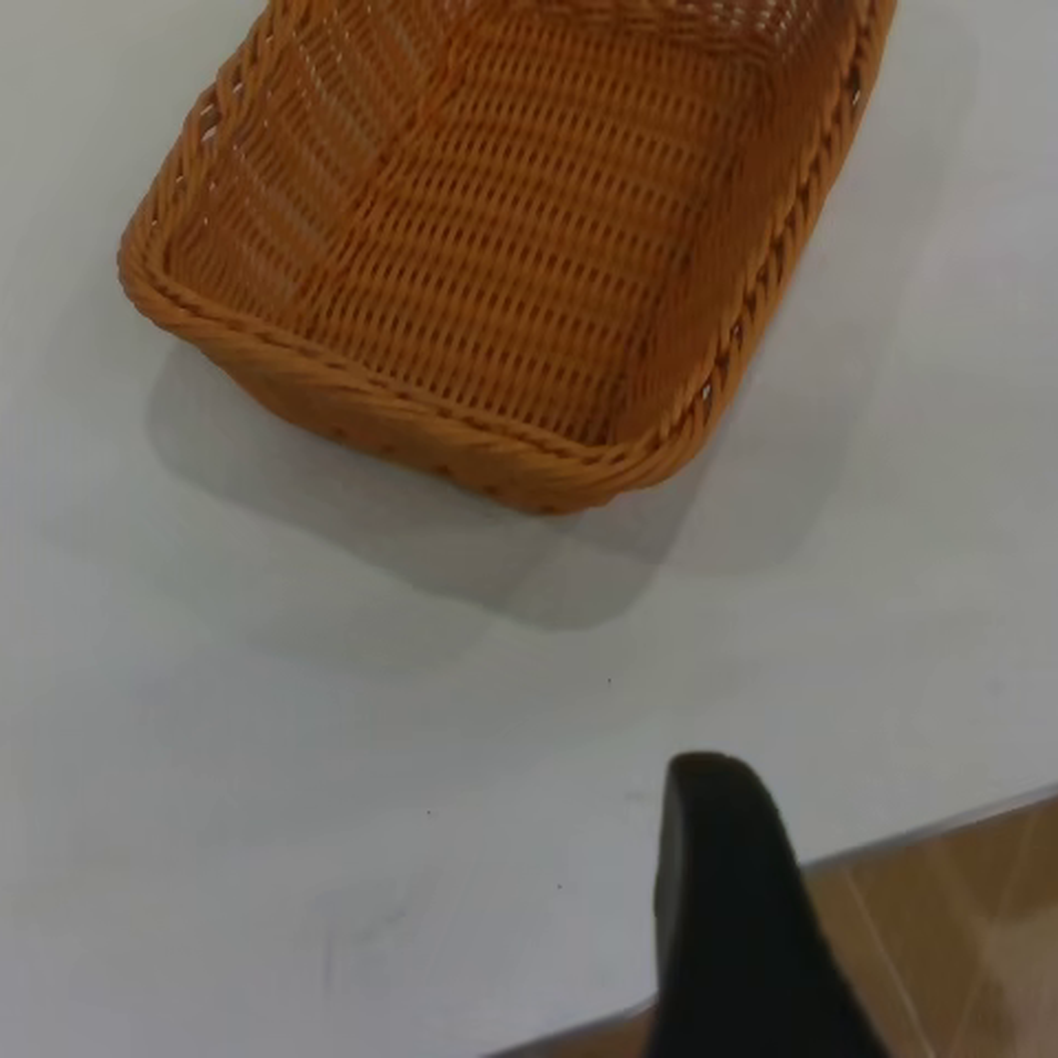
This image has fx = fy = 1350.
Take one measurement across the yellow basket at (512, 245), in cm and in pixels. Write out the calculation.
Real span ≈ 21.0 cm
Edges: (237, 53), (781, 295)
Span in the image = √((781 - 237)² + (295 - 53)²) = 595 px
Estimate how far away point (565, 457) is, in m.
0.396
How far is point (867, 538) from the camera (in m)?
0.489
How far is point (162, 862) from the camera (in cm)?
44.5
